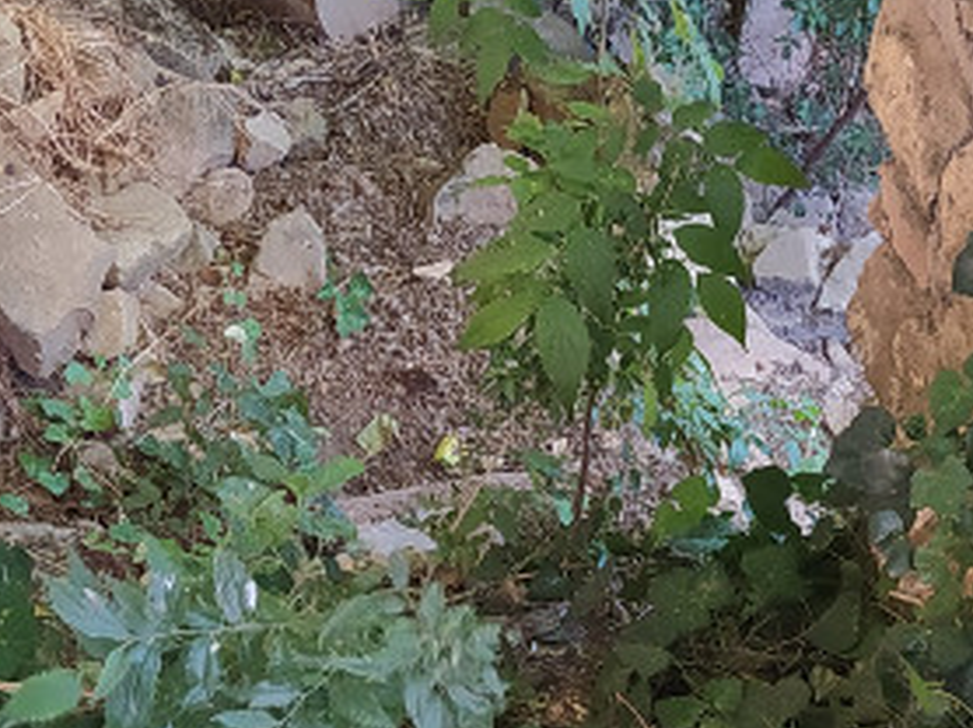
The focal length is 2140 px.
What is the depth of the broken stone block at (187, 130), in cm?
426.2
